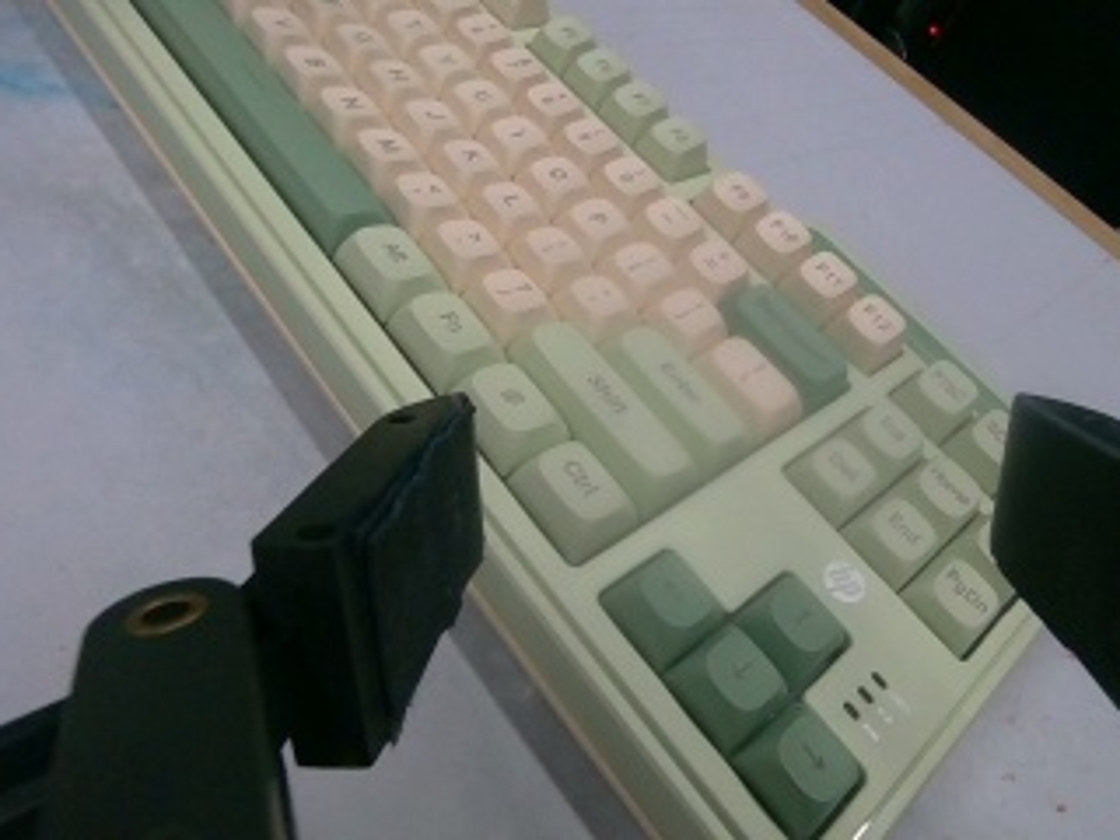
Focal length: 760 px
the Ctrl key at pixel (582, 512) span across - 0.017 meters
